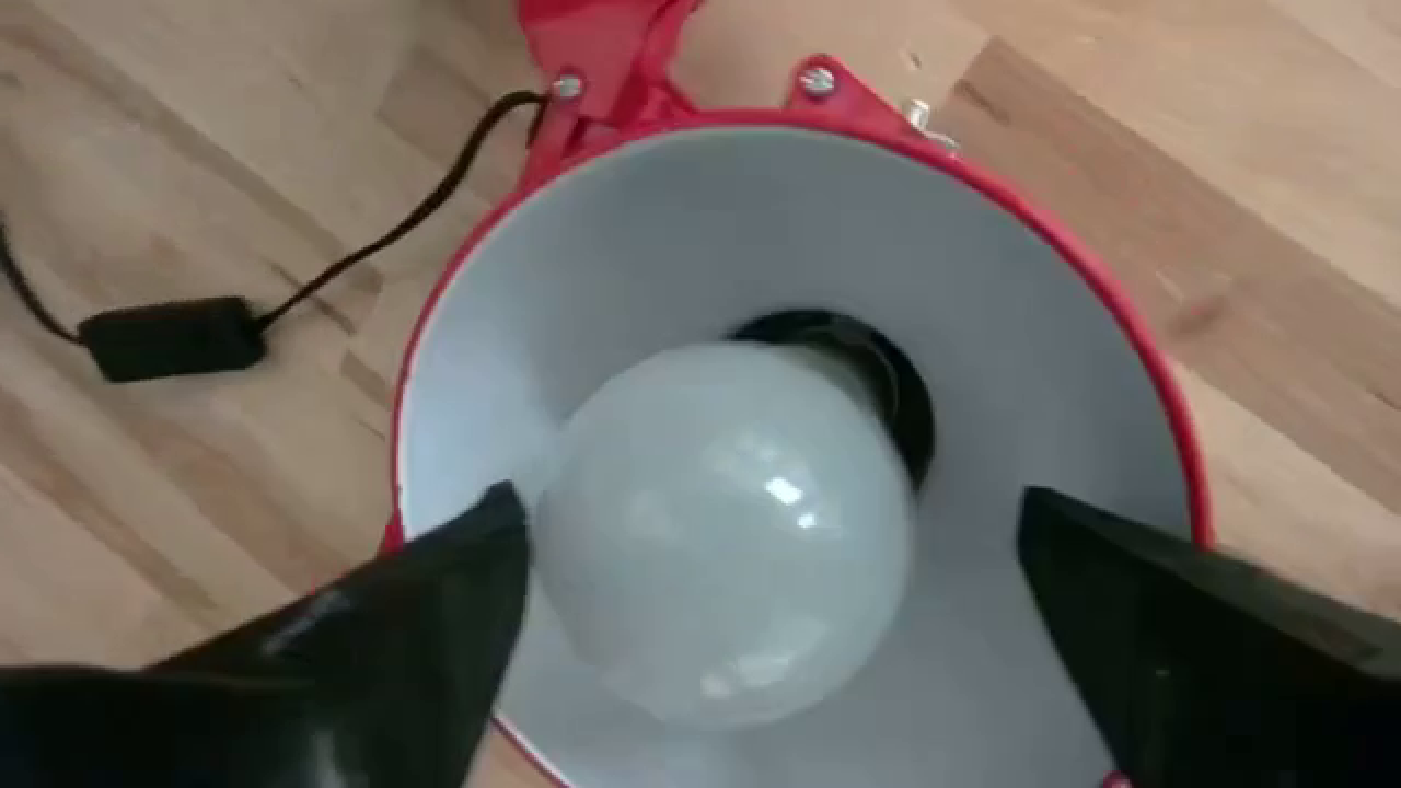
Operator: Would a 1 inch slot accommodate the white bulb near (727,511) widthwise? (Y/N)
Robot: N.
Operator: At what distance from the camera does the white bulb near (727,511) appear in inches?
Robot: 4.0 inches.
